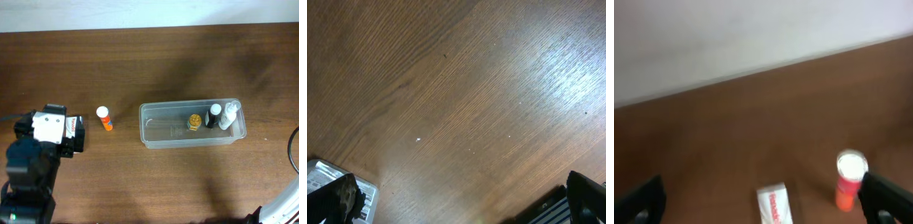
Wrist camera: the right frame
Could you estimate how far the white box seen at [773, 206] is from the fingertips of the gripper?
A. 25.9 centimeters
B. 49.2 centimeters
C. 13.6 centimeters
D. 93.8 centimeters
A
